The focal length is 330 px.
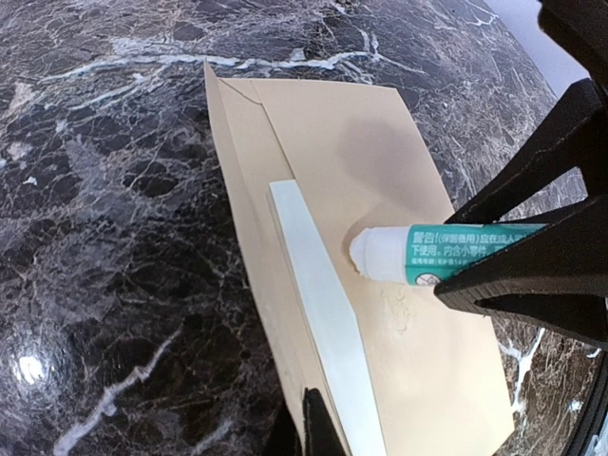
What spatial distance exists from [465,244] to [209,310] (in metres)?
0.09

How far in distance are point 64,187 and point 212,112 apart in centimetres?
6.7

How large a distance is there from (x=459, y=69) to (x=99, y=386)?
1.008 feet

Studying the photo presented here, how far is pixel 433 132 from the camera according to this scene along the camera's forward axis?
180mm

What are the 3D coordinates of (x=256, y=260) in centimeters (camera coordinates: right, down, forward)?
(-1.4, 1.1, 11.6)

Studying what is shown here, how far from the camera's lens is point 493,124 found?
220 millimetres

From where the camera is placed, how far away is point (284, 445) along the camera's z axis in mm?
63

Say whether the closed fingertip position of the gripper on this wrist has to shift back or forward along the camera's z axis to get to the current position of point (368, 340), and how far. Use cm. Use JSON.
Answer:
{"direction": "forward", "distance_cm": 2.9}

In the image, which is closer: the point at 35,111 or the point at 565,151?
the point at 565,151

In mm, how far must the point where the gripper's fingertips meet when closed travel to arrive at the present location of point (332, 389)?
21

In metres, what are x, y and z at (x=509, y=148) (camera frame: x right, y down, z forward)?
(0.172, -0.065, 0.219)

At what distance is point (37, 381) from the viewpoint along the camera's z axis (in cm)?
7.5

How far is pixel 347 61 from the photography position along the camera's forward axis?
0.17 meters

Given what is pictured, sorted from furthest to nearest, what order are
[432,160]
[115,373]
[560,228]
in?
[432,160], [115,373], [560,228]

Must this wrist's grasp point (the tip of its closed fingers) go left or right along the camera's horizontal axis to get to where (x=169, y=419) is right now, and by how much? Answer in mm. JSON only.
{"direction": "left", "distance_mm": 44}

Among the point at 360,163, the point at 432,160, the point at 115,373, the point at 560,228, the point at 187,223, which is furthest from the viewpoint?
the point at 432,160

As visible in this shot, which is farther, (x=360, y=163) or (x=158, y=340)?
(x=360, y=163)

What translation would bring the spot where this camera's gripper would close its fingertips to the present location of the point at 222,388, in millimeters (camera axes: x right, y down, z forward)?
(-27, -1, 6)

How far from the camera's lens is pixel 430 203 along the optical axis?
15.9 cm

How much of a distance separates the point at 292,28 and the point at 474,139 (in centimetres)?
14.2

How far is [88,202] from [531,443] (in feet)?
0.91

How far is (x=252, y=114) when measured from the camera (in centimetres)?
13.5

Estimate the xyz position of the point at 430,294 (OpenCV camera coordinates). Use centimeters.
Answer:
(6.2, 3.0, 14.0)

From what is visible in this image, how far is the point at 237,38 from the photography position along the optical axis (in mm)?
146

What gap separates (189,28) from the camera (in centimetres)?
13.8

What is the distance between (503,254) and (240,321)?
8.5cm

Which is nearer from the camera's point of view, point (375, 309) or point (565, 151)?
point (565, 151)
